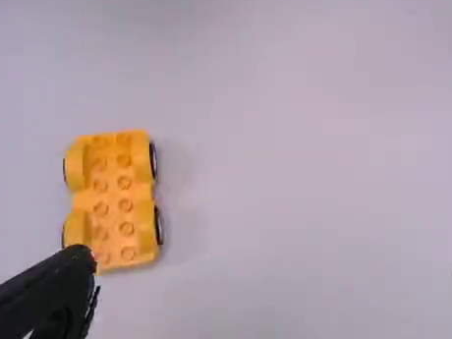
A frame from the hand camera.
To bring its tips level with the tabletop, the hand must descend twenty centimetres.
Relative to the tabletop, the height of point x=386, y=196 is zero centimetres.
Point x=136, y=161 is three centimetres above the tabletop.
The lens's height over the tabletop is thirty centimetres.
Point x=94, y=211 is three centimetres above the tabletop.
